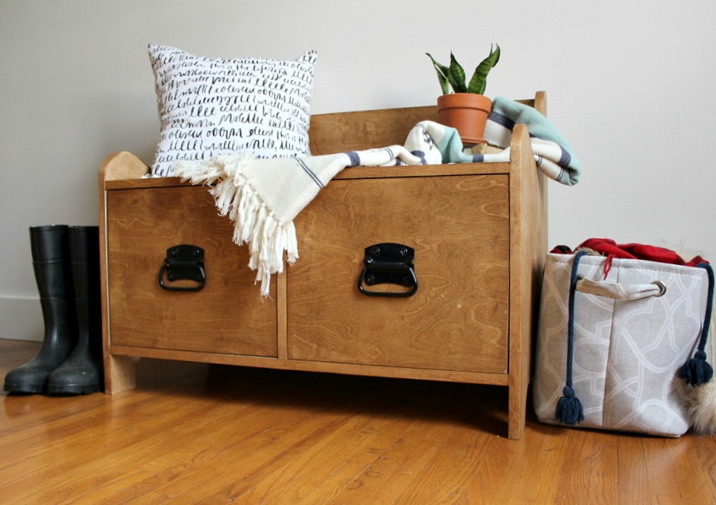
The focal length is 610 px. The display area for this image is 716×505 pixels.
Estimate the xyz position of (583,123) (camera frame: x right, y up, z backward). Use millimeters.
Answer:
(542, 309, -1461)

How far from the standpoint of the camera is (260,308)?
1.22 meters

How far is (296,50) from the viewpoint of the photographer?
1.74m

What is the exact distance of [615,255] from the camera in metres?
1.09

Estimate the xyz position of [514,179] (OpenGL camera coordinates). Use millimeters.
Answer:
(266, 124, -1032)

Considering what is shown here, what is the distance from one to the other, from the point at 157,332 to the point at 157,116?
35.1 inches

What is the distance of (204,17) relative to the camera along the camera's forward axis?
1857mm

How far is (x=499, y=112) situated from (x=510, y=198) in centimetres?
42

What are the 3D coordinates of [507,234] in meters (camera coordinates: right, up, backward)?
(0.26, 0.03, -1.04)

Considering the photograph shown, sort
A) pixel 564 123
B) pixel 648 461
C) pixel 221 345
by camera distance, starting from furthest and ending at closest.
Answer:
pixel 564 123
pixel 221 345
pixel 648 461

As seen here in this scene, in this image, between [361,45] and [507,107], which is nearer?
[507,107]

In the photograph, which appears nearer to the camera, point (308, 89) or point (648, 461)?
point (648, 461)

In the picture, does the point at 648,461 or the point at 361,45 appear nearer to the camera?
the point at 648,461

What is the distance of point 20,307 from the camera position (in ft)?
6.90

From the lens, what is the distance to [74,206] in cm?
206

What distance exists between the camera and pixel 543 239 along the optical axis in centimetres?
140

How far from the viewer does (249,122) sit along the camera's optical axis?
1418mm

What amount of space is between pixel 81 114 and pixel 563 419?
1.80 metres

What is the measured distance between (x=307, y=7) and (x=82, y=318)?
3.39 feet

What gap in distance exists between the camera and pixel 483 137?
139cm

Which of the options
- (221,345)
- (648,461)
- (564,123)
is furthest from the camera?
(564,123)

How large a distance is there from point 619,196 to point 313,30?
3.08ft

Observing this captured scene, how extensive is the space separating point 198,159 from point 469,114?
24.4 inches
